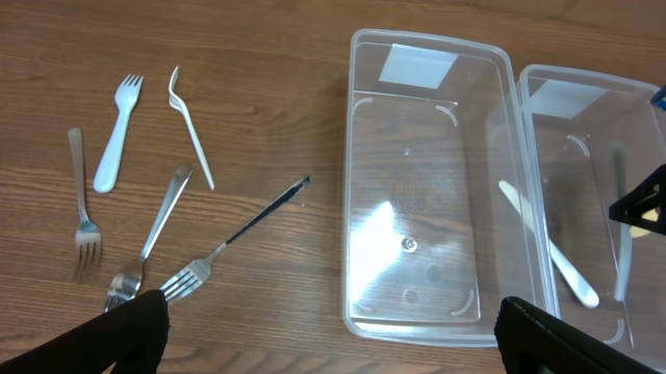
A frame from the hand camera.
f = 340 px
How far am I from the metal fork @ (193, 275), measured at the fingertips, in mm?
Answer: 300mm.
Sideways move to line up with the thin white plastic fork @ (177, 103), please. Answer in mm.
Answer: 194mm to the left.
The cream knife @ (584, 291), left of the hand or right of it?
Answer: Right.
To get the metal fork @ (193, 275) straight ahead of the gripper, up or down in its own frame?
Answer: Down.
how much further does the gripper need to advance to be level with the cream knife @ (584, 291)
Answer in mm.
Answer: 233mm.
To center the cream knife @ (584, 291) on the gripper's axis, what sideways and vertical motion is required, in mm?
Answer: 297mm to the right, 213mm down.
